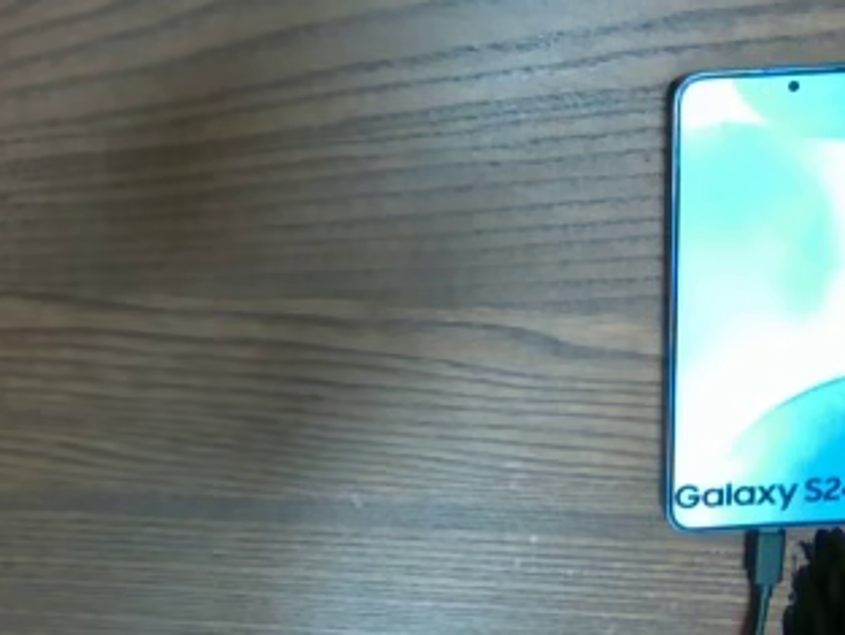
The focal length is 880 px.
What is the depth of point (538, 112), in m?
0.284
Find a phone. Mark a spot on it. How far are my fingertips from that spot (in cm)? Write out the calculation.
Where the fingertips would meet: pixel (379, 591), depth ≈ 9.5 cm
Phone: pixel (792, 133), depth ≈ 27.7 cm
Ahead = object depth − fingertip depth = 27.7 − 9.5 = 18.2 cm
Right of the fingertips ≈ 12.9 cm
Down from the fingertips ≈ -8.0 cm
Straight-line distance = √(ahead² + right² + down²) = √(18.2² + 12.9² + (-8.0)²) = 23.7 cm
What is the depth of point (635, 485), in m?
0.312
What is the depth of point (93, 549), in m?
0.315
